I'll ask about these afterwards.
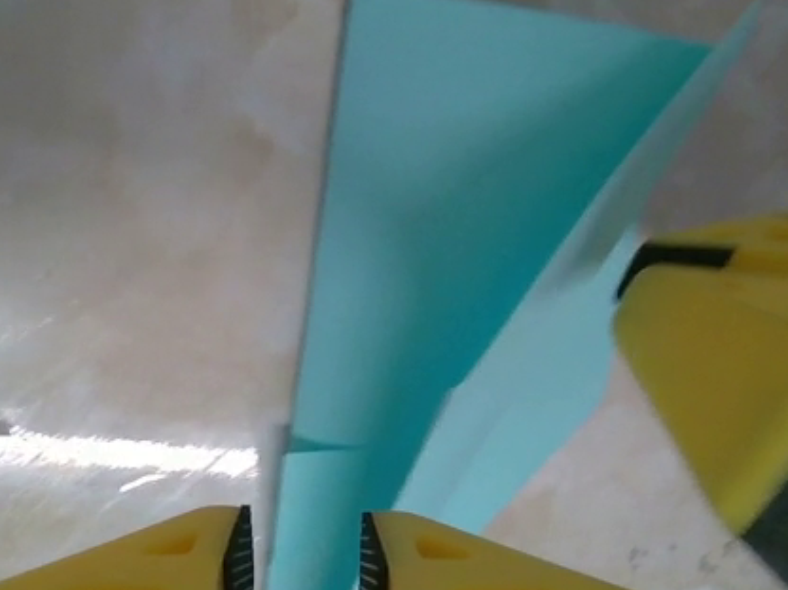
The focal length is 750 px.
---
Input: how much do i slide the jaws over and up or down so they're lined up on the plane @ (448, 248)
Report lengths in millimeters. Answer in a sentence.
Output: Jog 32 mm right and 2 mm up.
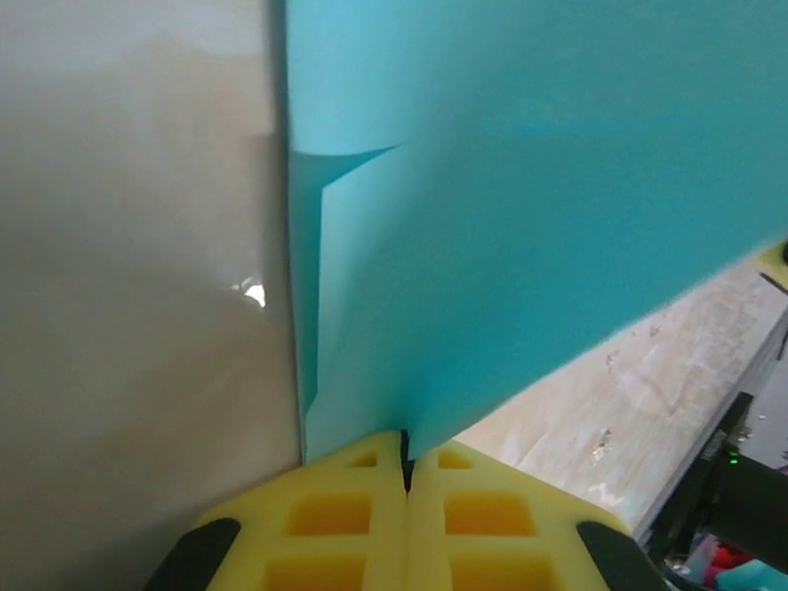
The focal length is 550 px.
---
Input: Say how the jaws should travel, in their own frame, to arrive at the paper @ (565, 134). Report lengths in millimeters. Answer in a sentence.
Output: 19 mm right, 57 mm up and 3 mm back to get there.
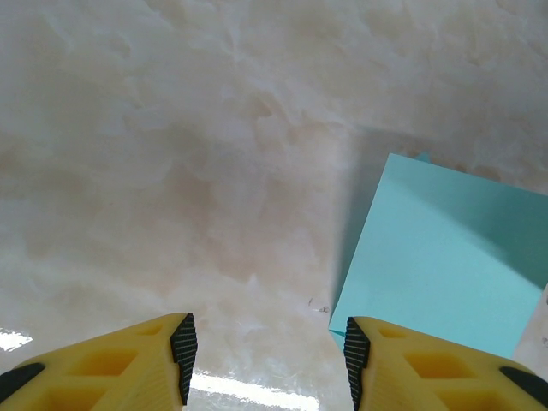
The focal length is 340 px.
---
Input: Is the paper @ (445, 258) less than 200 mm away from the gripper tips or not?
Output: Yes.
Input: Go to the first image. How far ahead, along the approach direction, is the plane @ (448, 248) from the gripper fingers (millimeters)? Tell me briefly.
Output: About 88 mm along the axis.
